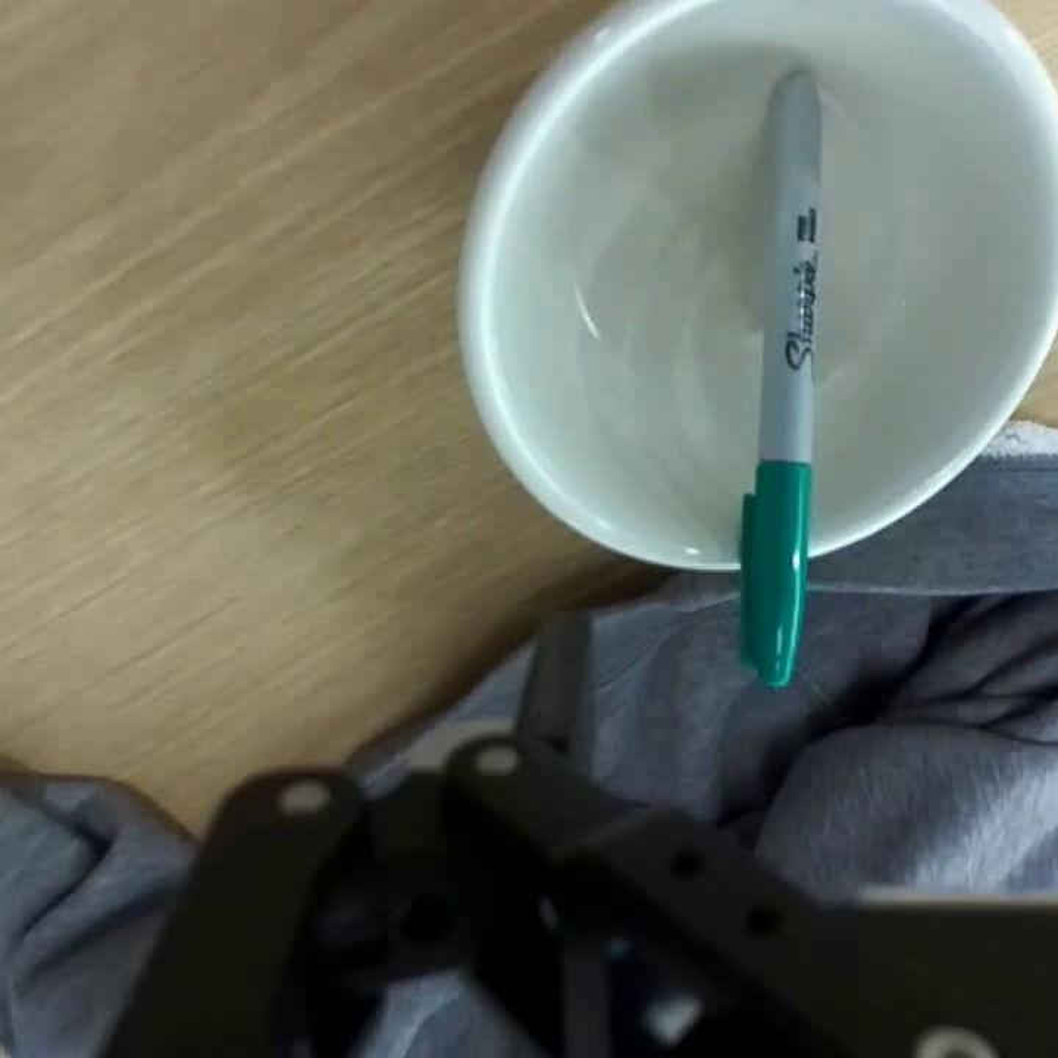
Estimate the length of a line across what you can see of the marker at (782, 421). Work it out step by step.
True size ~ 13.6 cm
Edges: (765, 683), (805, 70)
Apparent size = sqrt((805 - 765)**2 + (683 - 70)**2) = 614 px
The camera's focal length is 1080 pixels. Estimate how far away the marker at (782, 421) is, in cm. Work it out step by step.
Depth = focal length * true size / apparent size = 1080 * 13.6 / 614 = 23.9 cm
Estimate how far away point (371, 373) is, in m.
0.266
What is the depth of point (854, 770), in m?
0.327
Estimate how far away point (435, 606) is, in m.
0.310
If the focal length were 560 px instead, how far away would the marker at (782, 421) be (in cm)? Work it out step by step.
Depth = focal length * true size / apparent size = 560 * 13.6 / 614 = 12.4 cm
